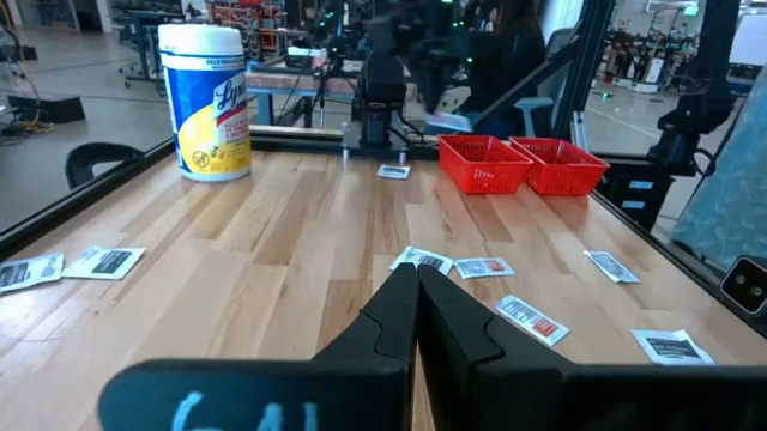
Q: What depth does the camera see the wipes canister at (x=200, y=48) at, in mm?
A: 501 millimetres.
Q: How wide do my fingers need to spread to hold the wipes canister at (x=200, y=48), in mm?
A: 103 millimetres.
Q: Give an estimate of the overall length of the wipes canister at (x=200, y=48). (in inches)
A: 8 inches.
